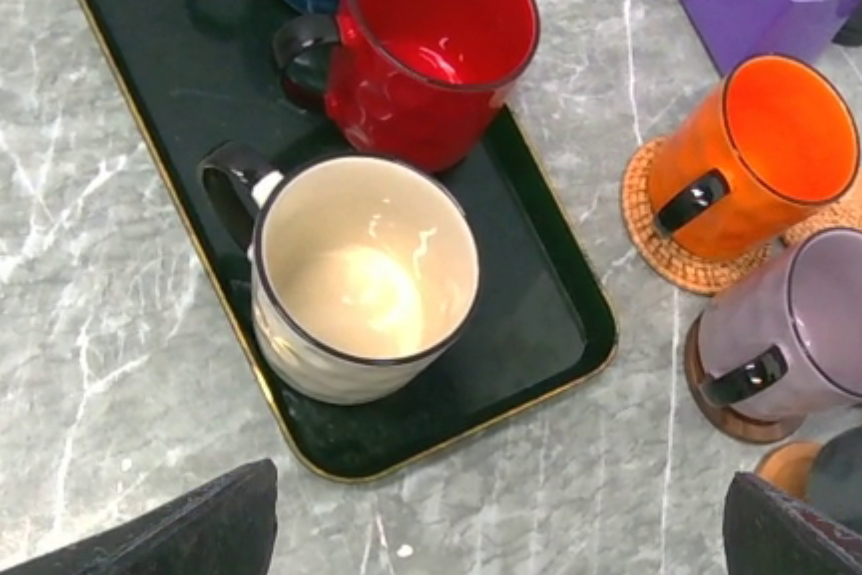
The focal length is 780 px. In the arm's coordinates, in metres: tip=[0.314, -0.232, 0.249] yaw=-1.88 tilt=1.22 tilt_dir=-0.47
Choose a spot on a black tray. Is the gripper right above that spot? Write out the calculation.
Black tray: at (533, 288)
Spot straight below the gripper: (317, 573)
Gap right in the picture ≈ 0.098 m
Gap up in the picture ≈ 0.155 m
Picture right, in the arm's axes = (cos(yaw), sin(yaw)) = (cos(-1.88), sin(-1.88)) = (-0.304, -0.953)
Picture up, in the arm's axes = (-sin(yaw), cos(yaw)) = (0.953, -0.304)
Move = gap right × picture right + gap up × picture up = 0.098 × (-0.304, -0.953) + 0.155 × (0.953, -0.304) = (0.118, -0.141) m
New position = tip + move = (0.314, -0.232) + (0.118, -0.141) = (0.432, -0.373) m
Length of the move = √(0.118² + (-0.141)²) = 0.184 m
Lined up (within 0.02 m)? 0.184 ≥ 0.02, so no
